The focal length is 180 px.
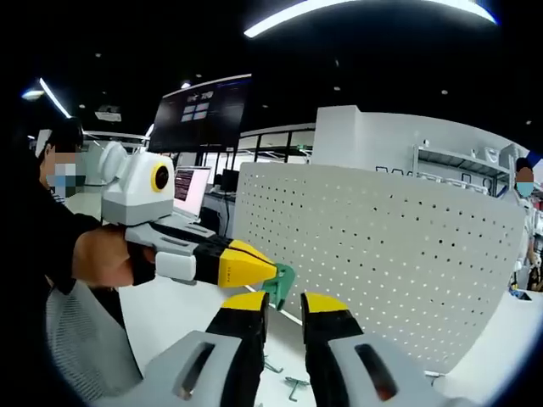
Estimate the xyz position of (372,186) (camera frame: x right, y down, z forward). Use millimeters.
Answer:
(157, -36, 279)

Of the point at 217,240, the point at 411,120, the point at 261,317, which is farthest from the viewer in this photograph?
the point at 411,120

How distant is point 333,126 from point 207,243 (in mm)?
3057

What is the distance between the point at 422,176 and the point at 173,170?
2244 mm

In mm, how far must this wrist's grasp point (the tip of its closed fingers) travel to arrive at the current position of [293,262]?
274

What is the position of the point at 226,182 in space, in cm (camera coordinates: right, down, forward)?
(-91.2, -42.0, 289.1)

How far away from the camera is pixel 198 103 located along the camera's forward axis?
0.65 m

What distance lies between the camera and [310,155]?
3.70 m

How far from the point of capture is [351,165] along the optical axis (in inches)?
99.72

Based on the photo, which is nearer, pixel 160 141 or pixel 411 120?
pixel 160 141

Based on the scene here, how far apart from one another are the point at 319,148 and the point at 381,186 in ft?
9.17

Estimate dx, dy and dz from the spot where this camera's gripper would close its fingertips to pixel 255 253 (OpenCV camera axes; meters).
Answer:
(-0.034, -0.015, 0.025)

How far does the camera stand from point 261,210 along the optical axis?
46.2 centimetres

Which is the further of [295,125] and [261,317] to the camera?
[295,125]

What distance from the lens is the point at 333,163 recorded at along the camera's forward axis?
270.8 centimetres

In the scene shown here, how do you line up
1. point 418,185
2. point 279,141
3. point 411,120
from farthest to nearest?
point 279,141
point 411,120
point 418,185

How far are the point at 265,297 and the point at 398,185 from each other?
10.56 inches

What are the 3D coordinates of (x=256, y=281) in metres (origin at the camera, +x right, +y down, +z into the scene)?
(-0.020, 0.060, 0.135)

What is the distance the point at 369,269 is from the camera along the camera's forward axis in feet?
0.92

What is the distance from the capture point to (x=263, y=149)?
4695 mm

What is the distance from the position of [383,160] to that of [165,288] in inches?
113.75

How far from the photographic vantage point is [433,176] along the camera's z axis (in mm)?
1464

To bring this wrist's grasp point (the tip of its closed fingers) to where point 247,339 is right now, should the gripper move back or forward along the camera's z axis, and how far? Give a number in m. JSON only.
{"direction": "back", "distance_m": 0.074}

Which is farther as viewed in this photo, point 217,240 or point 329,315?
point 217,240

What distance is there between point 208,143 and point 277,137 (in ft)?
13.24

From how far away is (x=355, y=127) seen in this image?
97.31 inches

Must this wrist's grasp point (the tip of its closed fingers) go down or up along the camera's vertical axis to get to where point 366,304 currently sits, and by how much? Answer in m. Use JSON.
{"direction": "down", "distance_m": 0.129}
